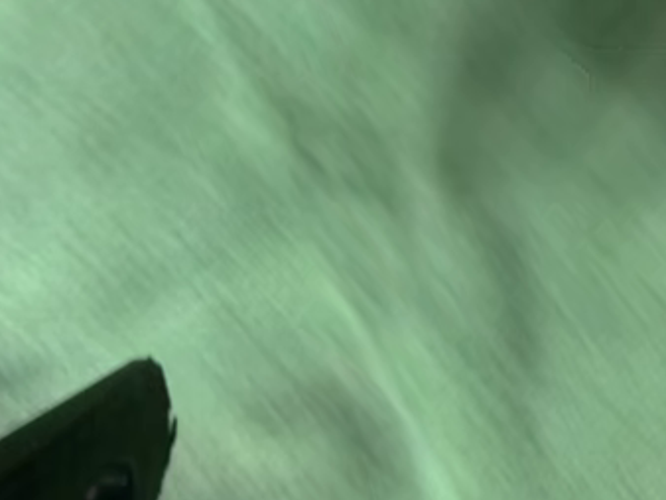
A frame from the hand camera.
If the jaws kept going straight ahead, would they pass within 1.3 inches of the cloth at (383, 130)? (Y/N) Y
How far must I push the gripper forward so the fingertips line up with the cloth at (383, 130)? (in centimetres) 10.1
